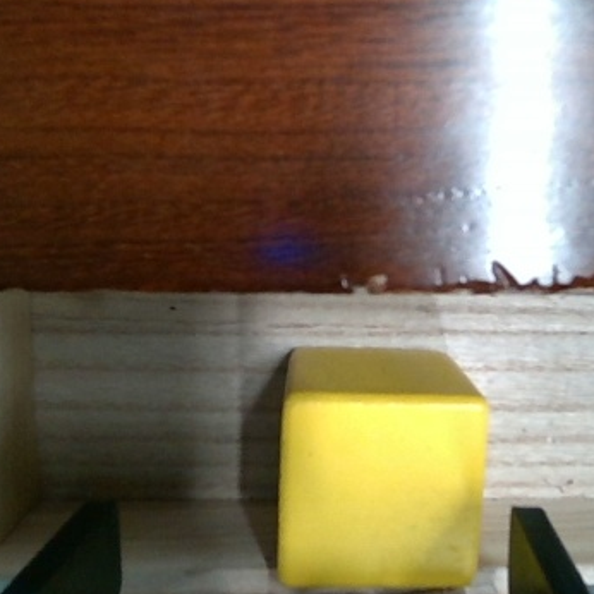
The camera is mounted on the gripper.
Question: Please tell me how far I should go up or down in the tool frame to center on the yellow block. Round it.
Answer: Up by 3 cm.

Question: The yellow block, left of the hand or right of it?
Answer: Right.

